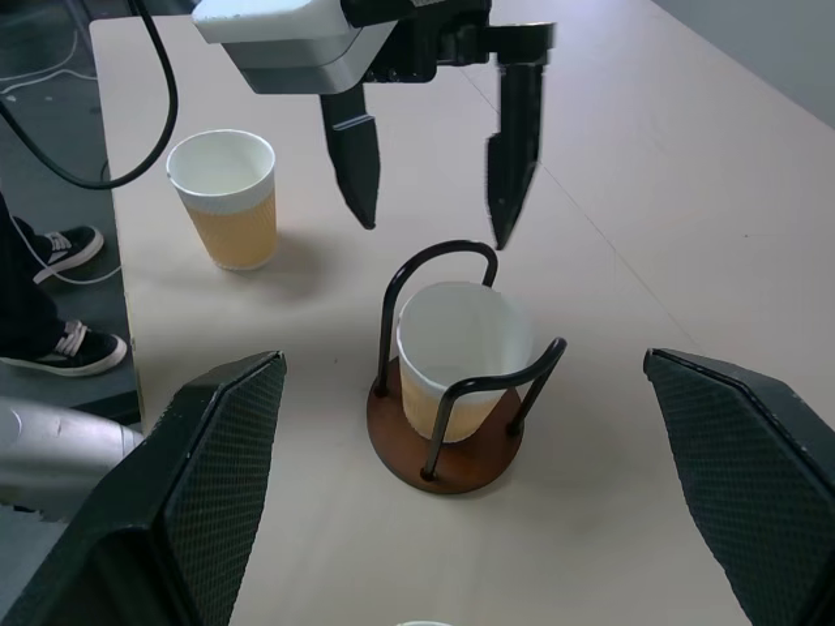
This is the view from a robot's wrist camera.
Compared to 10 cm, is the paper cup at (222,170) wider? Write 1 for yes and 0 for no.
0
real length of the paper cup at (222,170), in cm?
Approximately 10.0 cm
Estimate the camera's range to the paper cup at (222,170). [cm]
Approximately 37.9 cm
